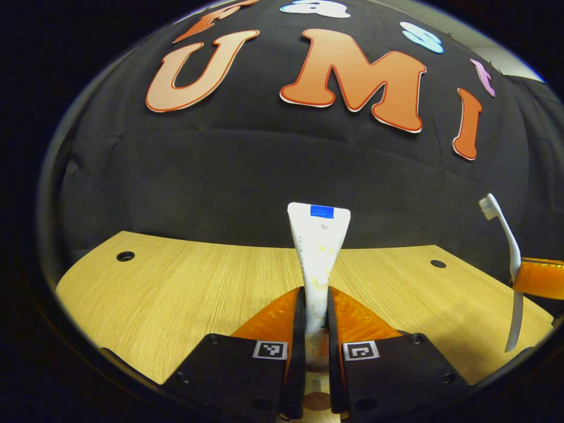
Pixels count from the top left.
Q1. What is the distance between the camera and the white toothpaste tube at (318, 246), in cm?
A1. 13.1 cm

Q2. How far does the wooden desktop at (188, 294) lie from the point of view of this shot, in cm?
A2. 28.0 cm

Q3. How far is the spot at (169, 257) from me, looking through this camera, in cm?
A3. 38.3 cm

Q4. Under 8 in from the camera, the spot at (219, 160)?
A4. No

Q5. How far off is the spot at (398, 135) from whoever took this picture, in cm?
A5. 35.9 cm

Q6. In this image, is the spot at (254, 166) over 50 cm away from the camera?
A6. No

